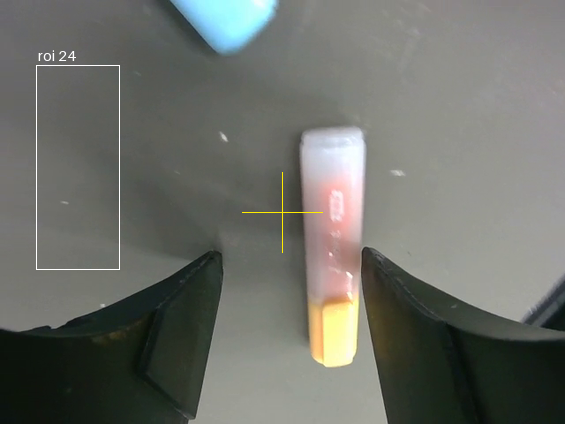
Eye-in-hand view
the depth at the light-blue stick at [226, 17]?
About 3.6 inches from the camera.

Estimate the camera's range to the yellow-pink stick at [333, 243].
5.5 inches, roughly.

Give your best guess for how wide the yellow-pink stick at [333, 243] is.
It's about 0.9 inches across.

